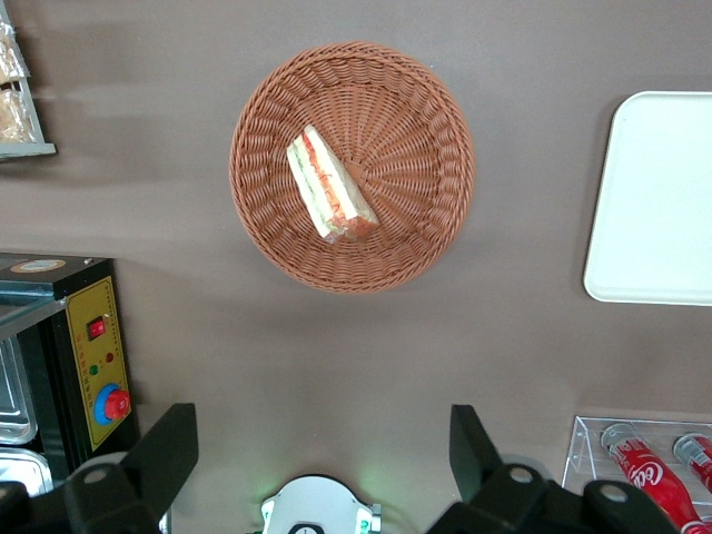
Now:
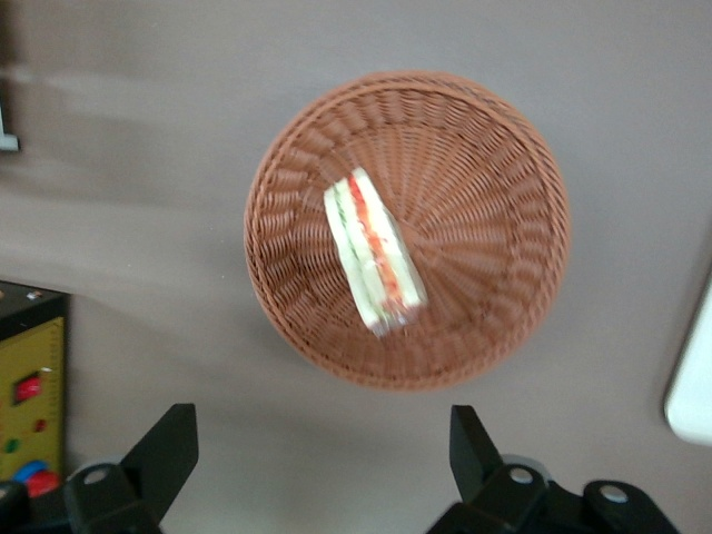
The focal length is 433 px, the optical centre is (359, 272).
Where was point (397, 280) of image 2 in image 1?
[340, 202]
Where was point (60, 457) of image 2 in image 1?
[127, 384]
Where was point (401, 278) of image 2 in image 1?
[342, 200]
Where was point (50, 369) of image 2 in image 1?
[109, 315]
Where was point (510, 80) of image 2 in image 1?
[416, 36]
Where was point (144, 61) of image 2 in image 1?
[135, 69]
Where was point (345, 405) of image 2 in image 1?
[333, 314]
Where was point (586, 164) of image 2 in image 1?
[488, 93]
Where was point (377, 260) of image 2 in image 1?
[325, 190]
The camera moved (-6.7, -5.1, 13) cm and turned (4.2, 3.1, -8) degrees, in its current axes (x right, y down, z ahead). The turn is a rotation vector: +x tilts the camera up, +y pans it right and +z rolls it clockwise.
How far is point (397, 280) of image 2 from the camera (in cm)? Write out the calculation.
In image 1: (340, 202)
Lens distortion: small
Without the rotation = (340, 202) rotated by (-4.2, -3.1, 8) degrees = (324, 230)
Disparity in x = 324 - 397 = -73 px
Pixels from centre = 324 - 359 = -35 px
Depth = (focal length * move right - pixels from centre * move ahead) / disparity = (433 * (-6.7) - (-35) * 13) / (-73) = (-2901.1 - (-455)) / (-73) = -2446.1 / (-73) = 33.5 cm
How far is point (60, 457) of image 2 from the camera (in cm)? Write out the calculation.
In image 1: (127, 384)
Lens distortion: small
Without the rotation = (127, 384) rotated by (-4.2, -3.1, 8) degrees = (74, 386)
Disparity in y = 386 - 457 = -71 px
Pixels from centre = 386 - 272 = 114 px
Depth = (focal length * move down - pixels from centre * move ahead) / disparity = (433 * (-5.1) - 114 * 13) / (-71) = (-2208.3 - 1482) / (-71) = -3690.3 / (-71) = 52.0 cm
